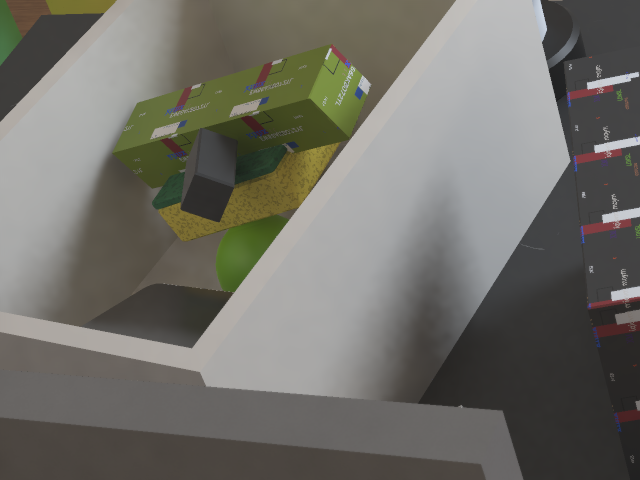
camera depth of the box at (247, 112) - 1075 mm
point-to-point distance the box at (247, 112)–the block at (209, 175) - 56 mm
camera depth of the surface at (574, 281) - 1098 mm
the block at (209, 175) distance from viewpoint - 1041 mm
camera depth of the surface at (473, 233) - 1086 mm
